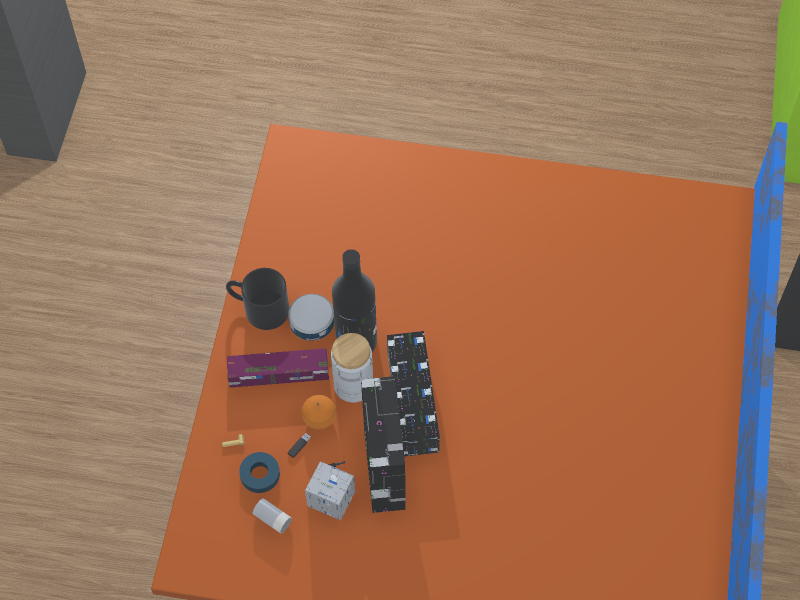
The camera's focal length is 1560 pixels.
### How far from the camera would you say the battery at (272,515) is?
roughly 269 centimetres

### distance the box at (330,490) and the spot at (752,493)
roughly 70 centimetres

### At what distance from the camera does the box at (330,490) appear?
roughly 267 centimetres

